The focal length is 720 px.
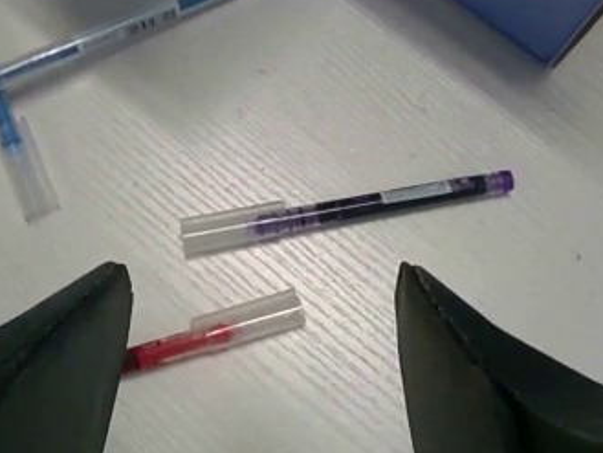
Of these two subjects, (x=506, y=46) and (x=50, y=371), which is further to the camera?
(x=506, y=46)

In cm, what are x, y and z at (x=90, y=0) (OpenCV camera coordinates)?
(-9.6, -10.3, 32.2)

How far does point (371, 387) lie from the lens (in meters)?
0.283

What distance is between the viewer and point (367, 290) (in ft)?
0.965

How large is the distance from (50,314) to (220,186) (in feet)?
0.633

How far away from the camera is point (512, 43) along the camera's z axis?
33.1cm

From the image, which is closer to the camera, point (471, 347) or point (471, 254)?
point (471, 347)

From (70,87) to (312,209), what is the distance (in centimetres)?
11.9

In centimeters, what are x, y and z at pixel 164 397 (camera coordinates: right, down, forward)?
(-5.3, 6.5, 27.7)

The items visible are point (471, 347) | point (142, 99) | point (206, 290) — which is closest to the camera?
point (471, 347)

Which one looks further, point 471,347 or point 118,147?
point 118,147

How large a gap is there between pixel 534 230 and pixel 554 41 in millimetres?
83

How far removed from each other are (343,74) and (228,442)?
0.164 meters

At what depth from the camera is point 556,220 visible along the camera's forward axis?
0.308 metres

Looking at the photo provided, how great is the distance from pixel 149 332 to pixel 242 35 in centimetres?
13.8

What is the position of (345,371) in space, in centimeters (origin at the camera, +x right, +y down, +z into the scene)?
(1.7, 5.7, 28.5)

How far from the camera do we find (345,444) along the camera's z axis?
0.277 meters

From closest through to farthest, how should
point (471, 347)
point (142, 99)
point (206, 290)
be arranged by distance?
point (471, 347) < point (206, 290) < point (142, 99)

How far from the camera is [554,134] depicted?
12.58 inches

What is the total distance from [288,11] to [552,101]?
127mm

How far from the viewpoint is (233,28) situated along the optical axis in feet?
1.061

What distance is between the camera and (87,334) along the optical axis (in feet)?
0.393

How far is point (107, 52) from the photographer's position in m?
0.316
